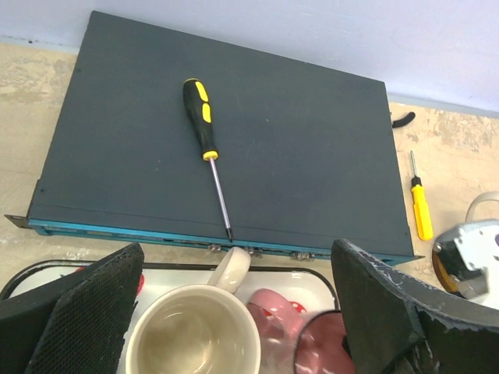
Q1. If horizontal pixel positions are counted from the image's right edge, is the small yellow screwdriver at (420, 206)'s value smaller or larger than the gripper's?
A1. smaller

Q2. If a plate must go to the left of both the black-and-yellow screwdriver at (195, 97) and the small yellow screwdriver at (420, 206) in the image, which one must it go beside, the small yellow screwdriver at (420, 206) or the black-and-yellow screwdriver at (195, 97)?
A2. the black-and-yellow screwdriver

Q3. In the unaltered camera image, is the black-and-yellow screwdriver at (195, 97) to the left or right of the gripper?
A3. left

